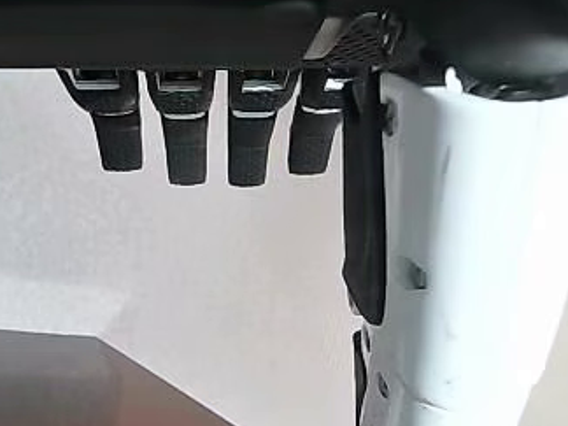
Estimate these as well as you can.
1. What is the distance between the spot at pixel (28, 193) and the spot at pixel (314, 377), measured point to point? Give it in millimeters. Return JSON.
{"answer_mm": 678}
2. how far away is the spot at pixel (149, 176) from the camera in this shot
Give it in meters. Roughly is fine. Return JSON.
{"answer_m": 0.85}
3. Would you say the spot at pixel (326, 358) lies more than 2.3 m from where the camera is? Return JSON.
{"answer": false}
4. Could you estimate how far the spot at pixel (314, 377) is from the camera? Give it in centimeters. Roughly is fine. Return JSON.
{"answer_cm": 113}
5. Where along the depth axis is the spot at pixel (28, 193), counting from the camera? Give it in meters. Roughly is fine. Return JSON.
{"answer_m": 0.71}
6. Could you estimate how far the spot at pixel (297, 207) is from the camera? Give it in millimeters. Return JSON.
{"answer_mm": 1104}
